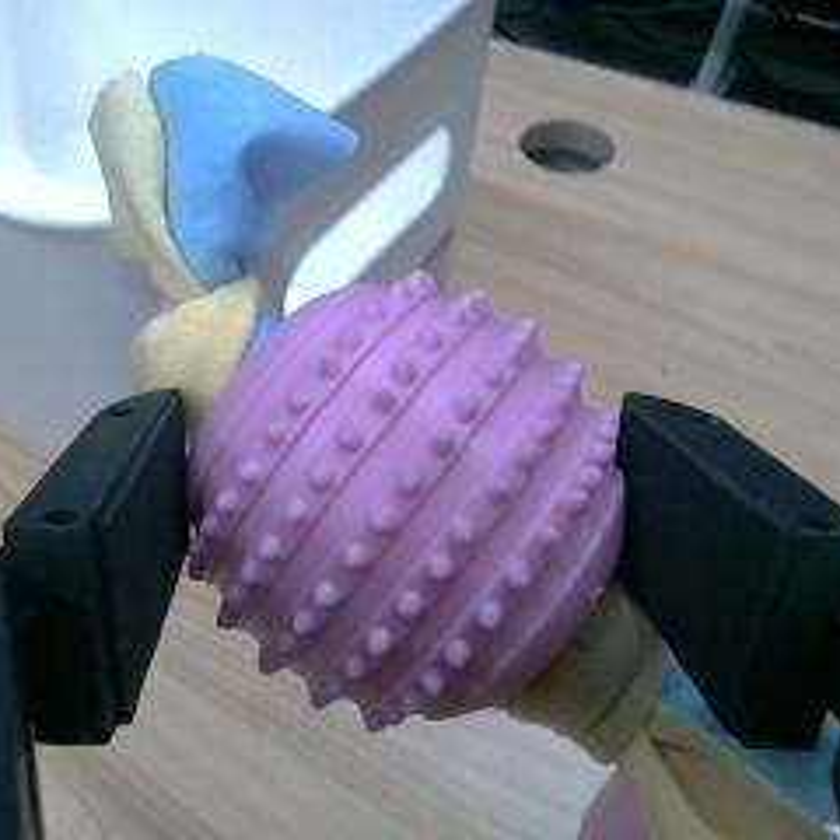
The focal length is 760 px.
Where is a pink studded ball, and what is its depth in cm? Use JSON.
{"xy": [407, 481], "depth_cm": 7.0}
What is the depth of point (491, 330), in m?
0.081
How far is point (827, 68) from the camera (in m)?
1.666
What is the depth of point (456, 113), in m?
0.229
